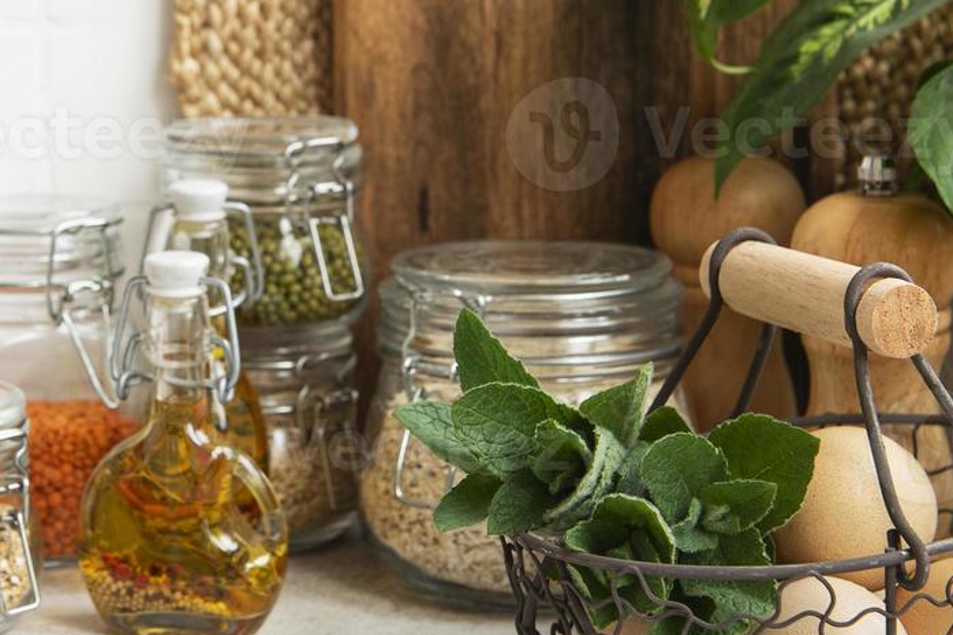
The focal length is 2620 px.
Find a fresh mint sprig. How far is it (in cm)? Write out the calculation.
Position in the image: (619, 485)
Endpoints: (403, 406), (770, 555)
Apparent size = √((770 − 403)² + (555 − 406)²) = 396 px
Real size ≈ 13.7 cm
Distance from the camera = focal length × real size / apparent size = 2620 × 13.7 / 396 = 90.6 cm
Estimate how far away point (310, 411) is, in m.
1.135
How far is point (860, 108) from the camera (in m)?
1.196
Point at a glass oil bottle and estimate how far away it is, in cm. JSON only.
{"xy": [182, 489], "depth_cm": 101.4}
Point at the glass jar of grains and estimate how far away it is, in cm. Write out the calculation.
Position in the image: (542, 331)
Endpoints: (374, 549), (597, 243)
Apparent size = √((597 − 374)² + (549 − 243)²) = 379 px
Real size ≈ 15.3 cm
Distance from the camera = focal length × real size / apparent size = 2620 × 15.3 / 379 = 105.8 cm
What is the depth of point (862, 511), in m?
0.913
